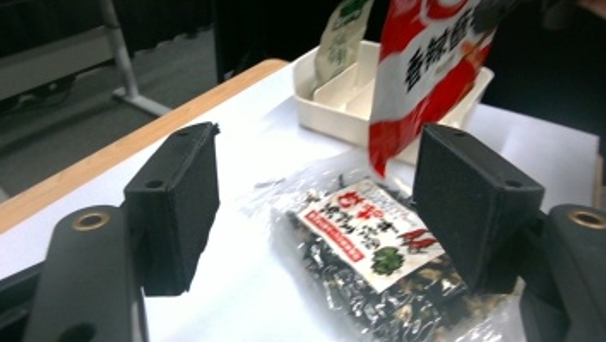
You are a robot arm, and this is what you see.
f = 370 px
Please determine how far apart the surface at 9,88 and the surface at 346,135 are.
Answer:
My estimate is 1.626 m.
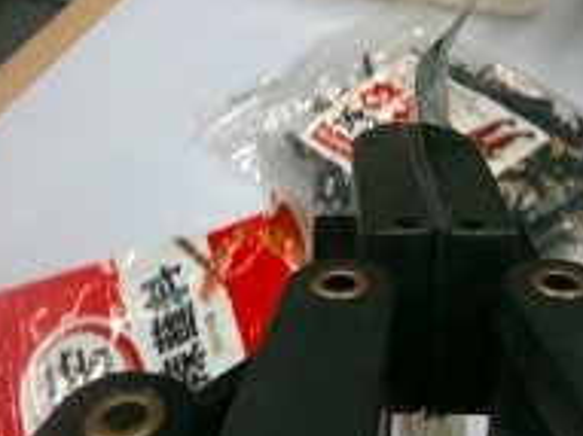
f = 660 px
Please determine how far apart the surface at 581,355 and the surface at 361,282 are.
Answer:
My estimate is 0.027 m.
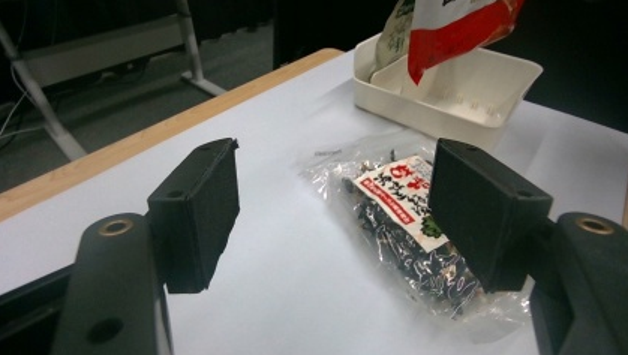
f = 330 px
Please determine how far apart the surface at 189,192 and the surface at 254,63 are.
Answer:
My estimate is 2.311 m.
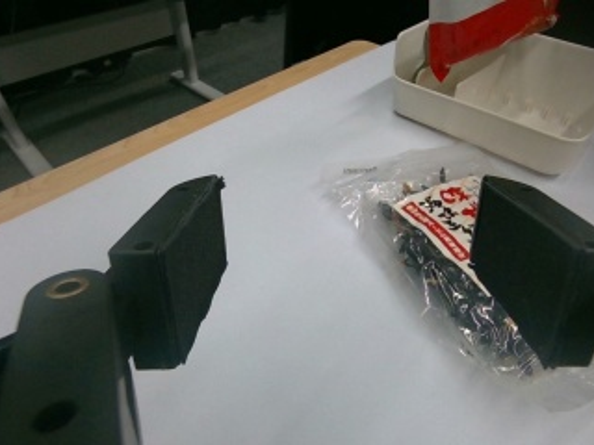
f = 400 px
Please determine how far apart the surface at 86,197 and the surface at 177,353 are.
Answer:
My estimate is 0.362 m.
